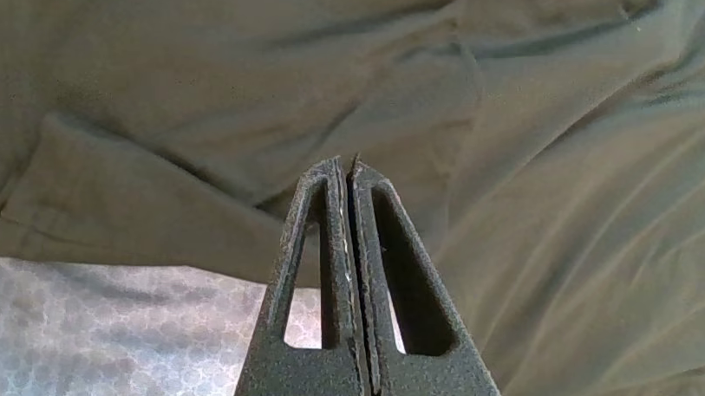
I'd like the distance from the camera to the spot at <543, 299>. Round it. roughly 0.36 m
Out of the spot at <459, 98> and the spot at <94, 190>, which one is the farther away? the spot at <459, 98>
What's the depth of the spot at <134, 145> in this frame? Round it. roughly 0.20 m
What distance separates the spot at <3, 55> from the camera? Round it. roughly 0.19 m
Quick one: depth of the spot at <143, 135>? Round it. roughly 0.20 m
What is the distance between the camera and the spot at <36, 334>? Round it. roughly 0.21 m
